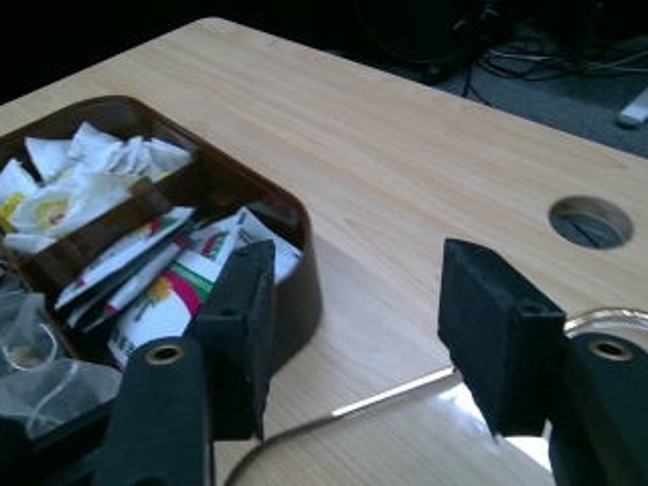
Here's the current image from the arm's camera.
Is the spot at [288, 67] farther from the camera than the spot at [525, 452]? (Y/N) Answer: Y
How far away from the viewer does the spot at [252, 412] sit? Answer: 73 mm
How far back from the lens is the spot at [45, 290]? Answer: 245 mm
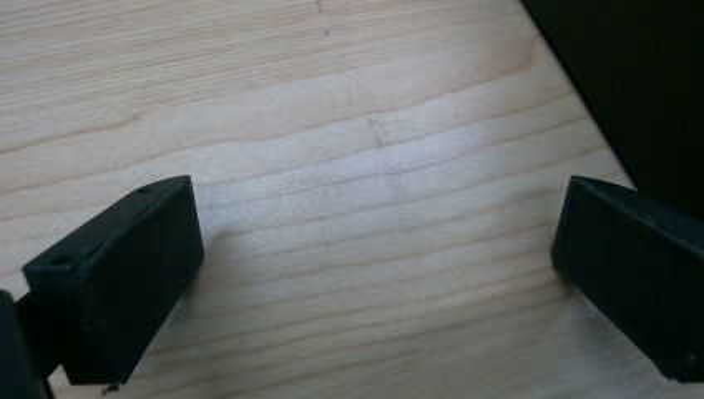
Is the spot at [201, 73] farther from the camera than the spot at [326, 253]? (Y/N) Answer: Y
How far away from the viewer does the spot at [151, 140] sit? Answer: 111 mm
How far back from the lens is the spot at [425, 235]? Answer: 102 mm
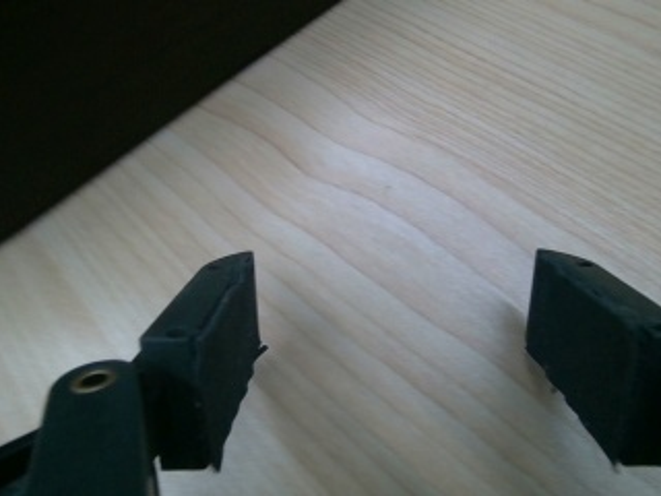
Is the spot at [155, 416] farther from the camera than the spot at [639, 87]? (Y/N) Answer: N
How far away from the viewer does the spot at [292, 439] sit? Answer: 101 mm
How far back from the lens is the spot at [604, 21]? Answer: 149 mm
